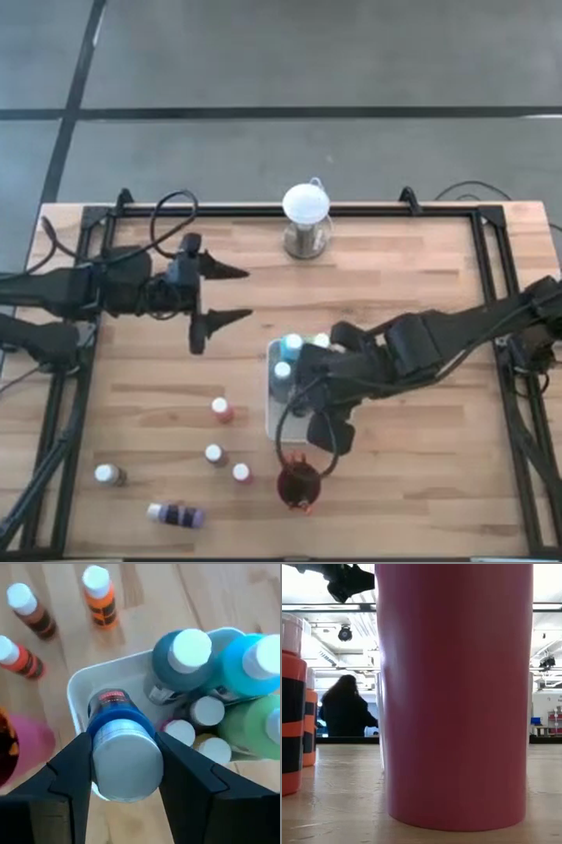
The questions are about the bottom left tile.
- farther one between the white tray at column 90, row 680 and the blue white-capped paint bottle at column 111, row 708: The white tray.
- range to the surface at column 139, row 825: 326 millimetres.
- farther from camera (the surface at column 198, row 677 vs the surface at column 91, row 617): The surface at column 91, row 617.
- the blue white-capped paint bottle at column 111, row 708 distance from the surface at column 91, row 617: 274 millimetres.
